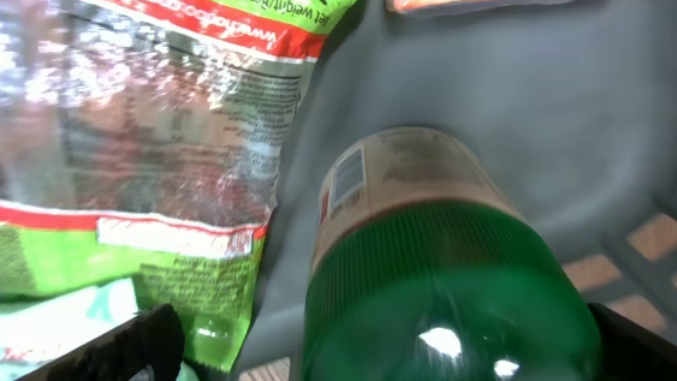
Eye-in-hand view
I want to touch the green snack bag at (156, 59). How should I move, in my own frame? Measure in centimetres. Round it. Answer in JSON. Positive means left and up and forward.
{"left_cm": 5, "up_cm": 6, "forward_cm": 3}
